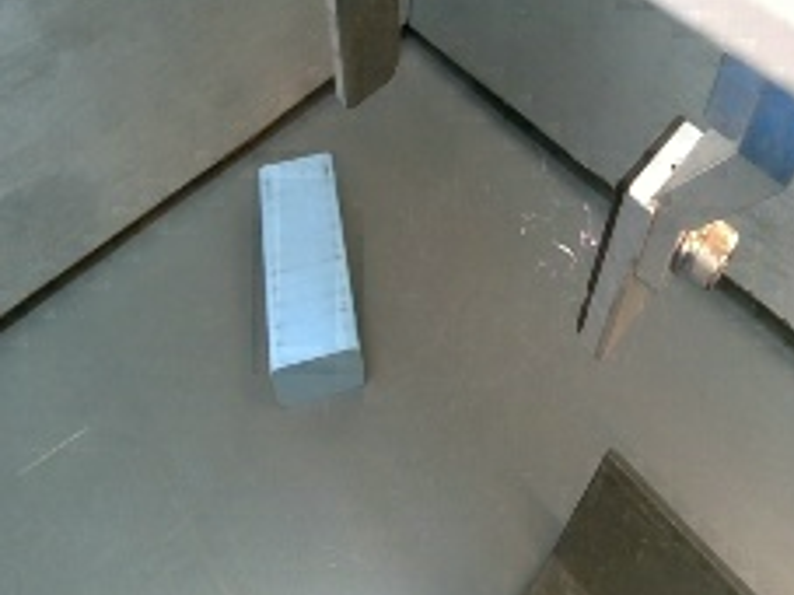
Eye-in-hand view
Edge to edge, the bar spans 4.0 cm.
